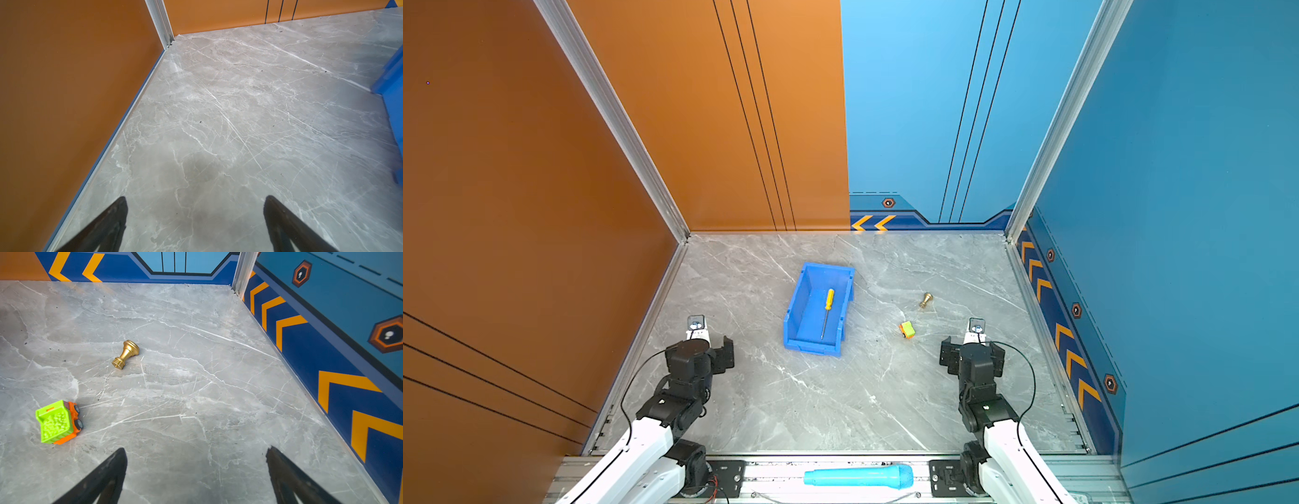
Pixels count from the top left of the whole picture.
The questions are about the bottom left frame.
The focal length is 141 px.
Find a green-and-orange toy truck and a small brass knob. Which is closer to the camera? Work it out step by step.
Green-and-orange toy truck: at (59, 422), depth ≈ 15.7 cm
Small brass knob: at (126, 354), depth ≈ 24.0 cm
Compare the depths: 15.7 < 24.0
Closer: green-and-orange toy truck
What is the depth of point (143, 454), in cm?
17.3
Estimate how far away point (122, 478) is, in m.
0.089
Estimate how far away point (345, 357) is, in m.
0.247
